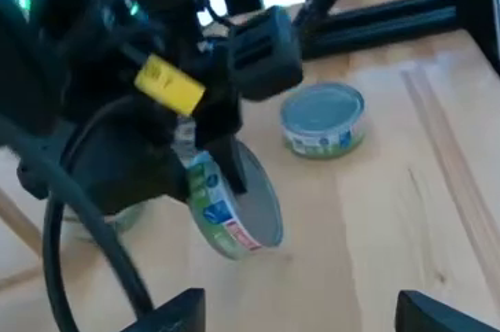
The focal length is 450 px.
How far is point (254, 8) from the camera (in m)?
0.812
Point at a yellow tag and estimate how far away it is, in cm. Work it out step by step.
Position in the image: (168, 85)
Opposite edges: (141, 68), (197, 103)
Size in the image = √((197 − 141)² + (103 − 68)²) = 66 px
Real size ≈ 3.3 cm
Distance from the camera = focal length × real size / size in the image = 450 × 3.3 / 66 = 22.5 cm
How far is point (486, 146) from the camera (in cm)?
40.4
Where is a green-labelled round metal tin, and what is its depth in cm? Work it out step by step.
Position in the image: (323, 110)
Opposite edges: (282, 120), (361, 120)
Size in the image = 361 − 282 = 79 px
Real size ≈ 7.8 cm
Distance from the camera = focal length × real size / size in the image = 450 × 7.8 / 79 = 44.4 cm
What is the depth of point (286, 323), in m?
0.336
